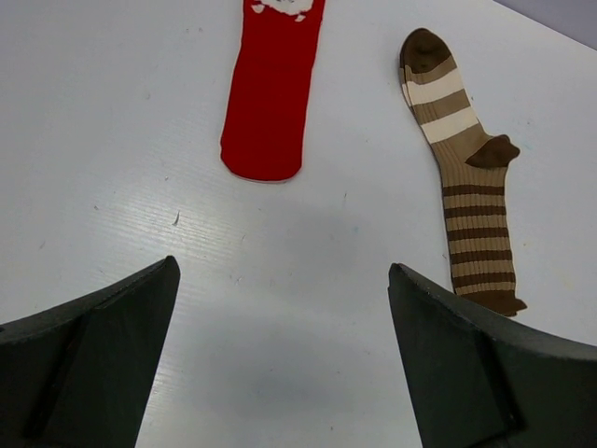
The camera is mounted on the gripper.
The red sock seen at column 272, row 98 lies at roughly 36.7 cm from the camera.
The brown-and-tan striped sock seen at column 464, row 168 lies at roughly 40.1 cm from the camera.
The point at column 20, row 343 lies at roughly 6.6 cm from the camera.
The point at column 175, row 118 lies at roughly 34.8 cm from the camera.
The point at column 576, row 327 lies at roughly 41.5 cm from the camera.
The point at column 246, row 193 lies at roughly 35.3 cm from the camera.
